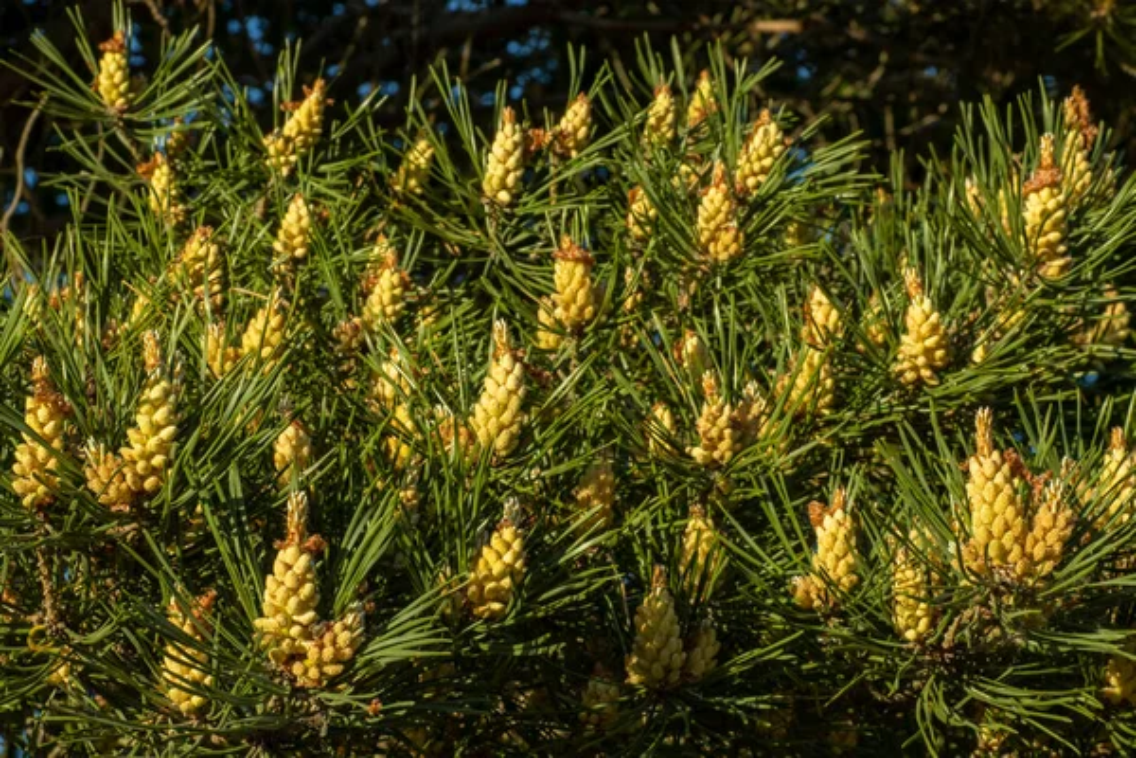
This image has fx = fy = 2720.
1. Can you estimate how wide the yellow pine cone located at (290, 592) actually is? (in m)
0.016 m
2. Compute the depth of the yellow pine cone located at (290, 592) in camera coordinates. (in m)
0.822 m
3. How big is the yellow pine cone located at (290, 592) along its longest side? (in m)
0.053 m
